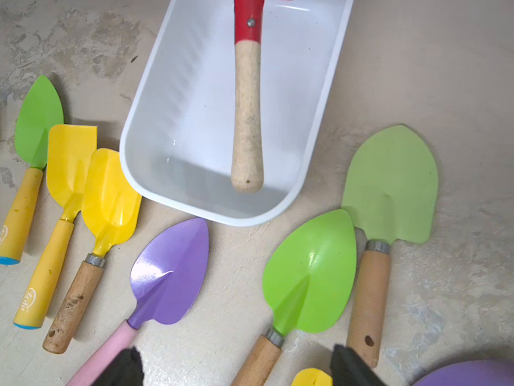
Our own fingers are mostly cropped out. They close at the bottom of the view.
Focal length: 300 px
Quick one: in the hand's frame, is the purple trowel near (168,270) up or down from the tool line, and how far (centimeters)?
Down: 10.8 cm.

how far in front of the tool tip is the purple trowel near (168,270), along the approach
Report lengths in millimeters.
176 mm.

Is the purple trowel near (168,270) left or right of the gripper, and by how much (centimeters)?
Left: 6.6 cm.

